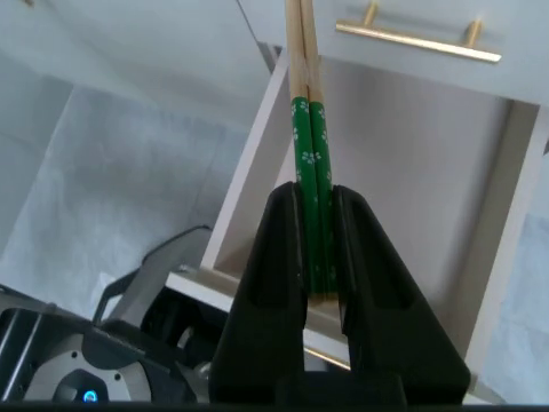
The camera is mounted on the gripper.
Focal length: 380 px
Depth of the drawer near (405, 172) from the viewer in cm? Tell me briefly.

Approximately 59.8 cm.

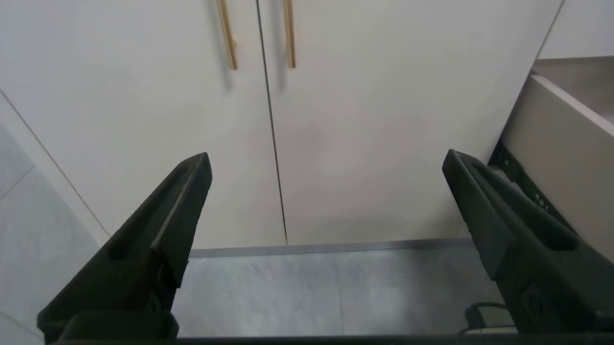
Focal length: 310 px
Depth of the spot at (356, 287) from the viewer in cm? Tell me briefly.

Approximately 78.2 cm.

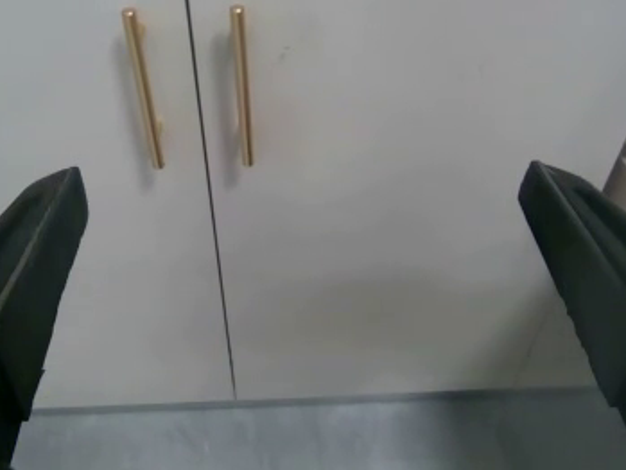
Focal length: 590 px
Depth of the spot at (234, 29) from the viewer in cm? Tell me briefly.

Approximately 41.6 cm.

